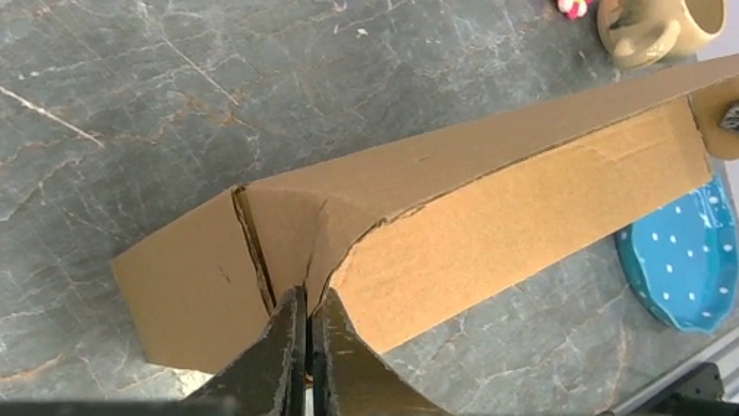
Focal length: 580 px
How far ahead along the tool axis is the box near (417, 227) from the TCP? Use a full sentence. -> The box lies ahead of the gripper tips, along the gripper axis, by 4.6 cm.
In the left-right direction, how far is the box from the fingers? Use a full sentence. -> The horizontal offset in the image from the tool tip to the box is 3.6 cm right.
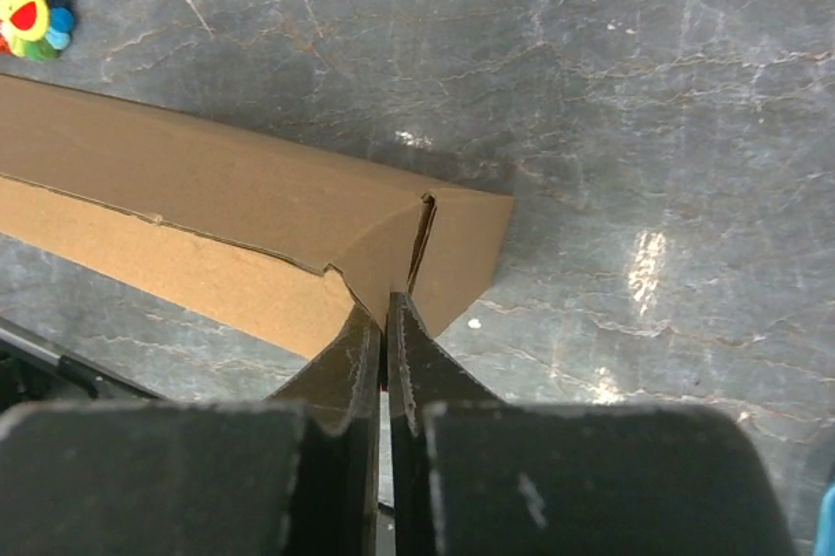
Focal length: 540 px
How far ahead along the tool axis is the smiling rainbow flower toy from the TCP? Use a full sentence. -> The smiling rainbow flower toy lies ahead of the gripper tips, along the gripper axis, by 32.5 cm.
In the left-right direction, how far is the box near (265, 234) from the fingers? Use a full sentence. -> The horizontal offset in the image from the tool tip to the box is 3.3 cm left.
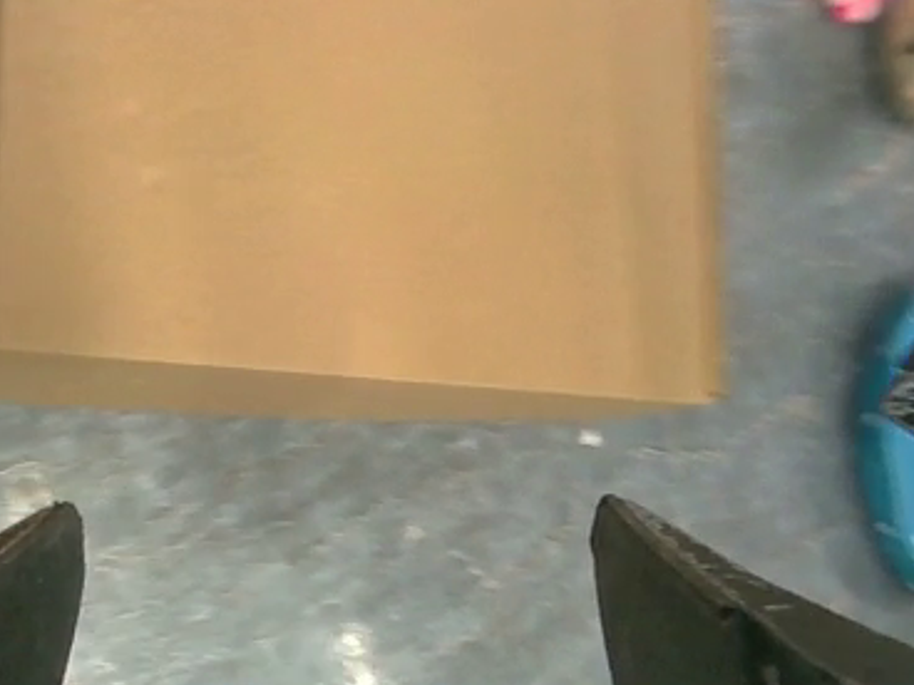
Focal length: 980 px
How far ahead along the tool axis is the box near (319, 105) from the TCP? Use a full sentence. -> The box lies ahead of the gripper tips, along the gripper axis, by 14.1 cm.
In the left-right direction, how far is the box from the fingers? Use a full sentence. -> The horizontal offset in the image from the tool tip to the box is 0.5 cm left.
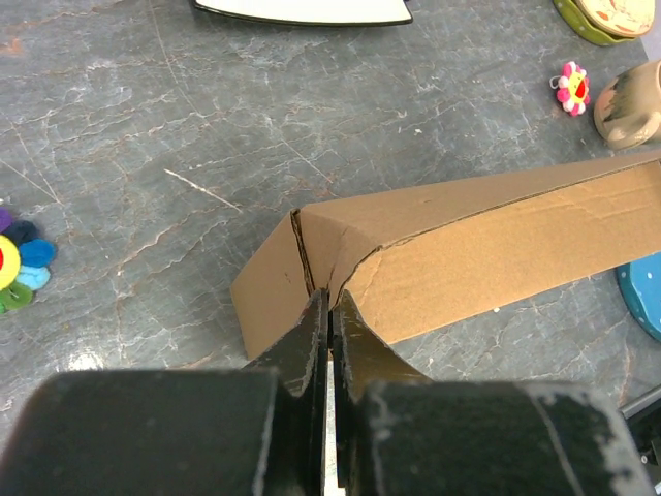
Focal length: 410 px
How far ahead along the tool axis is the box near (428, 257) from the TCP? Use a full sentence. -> The box lies ahead of the gripper tips, along the gripper axis, by 4.4 cm.
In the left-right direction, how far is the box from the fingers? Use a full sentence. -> The horizontal offset in the image from the tool tip to the box is 4.7 cm right.
